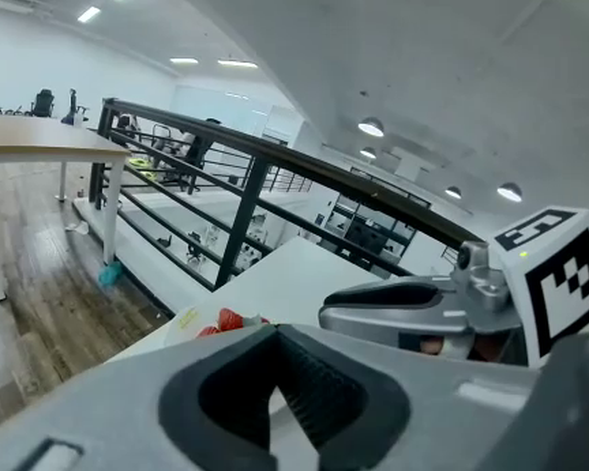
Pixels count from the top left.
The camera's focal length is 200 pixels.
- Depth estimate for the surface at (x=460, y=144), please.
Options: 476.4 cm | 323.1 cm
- 476.4 cm
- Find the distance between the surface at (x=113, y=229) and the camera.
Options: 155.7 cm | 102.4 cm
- 102.4 cm
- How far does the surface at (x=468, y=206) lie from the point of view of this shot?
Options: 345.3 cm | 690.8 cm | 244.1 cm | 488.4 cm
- 690.8 cm
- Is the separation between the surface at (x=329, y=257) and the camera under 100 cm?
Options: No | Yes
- Yes
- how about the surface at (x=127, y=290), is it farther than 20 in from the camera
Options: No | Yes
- Yes
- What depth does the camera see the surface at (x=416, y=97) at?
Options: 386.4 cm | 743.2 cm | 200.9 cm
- 386.4 cm
